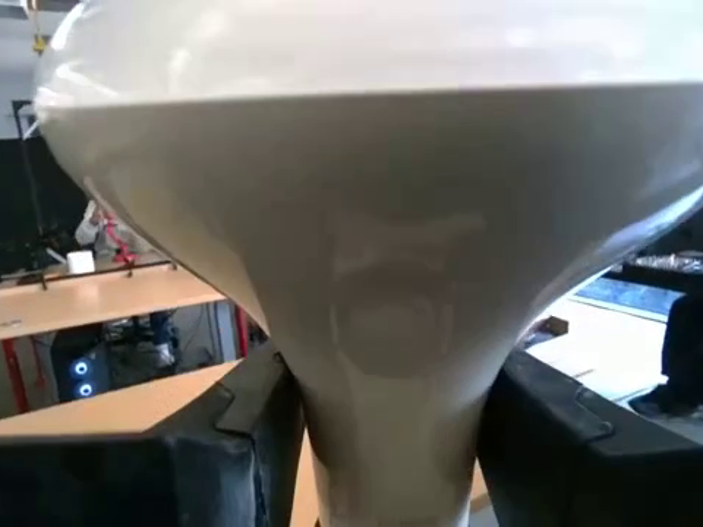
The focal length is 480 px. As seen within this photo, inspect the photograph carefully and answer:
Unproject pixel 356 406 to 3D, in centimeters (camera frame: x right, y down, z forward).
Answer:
(0.1, 2.2, 7.3)

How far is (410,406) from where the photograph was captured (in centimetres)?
7.1

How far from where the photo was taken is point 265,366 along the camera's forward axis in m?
0.082

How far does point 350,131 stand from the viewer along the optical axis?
0.045 m

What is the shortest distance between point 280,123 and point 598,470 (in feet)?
0.168

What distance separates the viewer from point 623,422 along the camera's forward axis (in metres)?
0.063

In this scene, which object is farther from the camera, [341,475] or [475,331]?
[341,475]

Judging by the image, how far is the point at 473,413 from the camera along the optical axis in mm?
78

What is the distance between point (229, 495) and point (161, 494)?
0.039 ft

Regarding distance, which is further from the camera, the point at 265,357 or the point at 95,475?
the point at 265,357

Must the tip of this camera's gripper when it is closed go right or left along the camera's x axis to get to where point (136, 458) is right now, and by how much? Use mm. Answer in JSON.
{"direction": "left", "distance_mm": 25}

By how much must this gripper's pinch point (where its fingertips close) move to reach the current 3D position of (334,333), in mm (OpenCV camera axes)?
(-11, -11, -47)

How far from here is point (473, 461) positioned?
3.49 inches

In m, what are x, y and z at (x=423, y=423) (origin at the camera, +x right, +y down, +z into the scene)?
(0.011, 0.025, 0.074)

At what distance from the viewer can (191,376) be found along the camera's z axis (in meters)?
1.115

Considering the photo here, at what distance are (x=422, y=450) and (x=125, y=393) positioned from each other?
115.0 centimetres

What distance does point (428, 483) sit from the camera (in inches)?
3.24

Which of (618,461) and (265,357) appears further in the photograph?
(265,357)

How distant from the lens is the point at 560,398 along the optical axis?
6.9 centimetres

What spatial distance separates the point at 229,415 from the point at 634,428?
0.177 feet

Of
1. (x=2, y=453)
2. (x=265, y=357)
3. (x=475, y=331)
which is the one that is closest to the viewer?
(x=2, y=453)

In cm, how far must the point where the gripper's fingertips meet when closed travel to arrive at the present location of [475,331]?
4.9

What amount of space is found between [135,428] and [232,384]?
3.167 feet

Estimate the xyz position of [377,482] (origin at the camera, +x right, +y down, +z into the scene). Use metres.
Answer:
(0.004, 0.038, 0.082)

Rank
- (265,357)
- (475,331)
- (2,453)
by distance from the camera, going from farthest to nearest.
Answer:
(265,357)
(475,331)
(2,453)
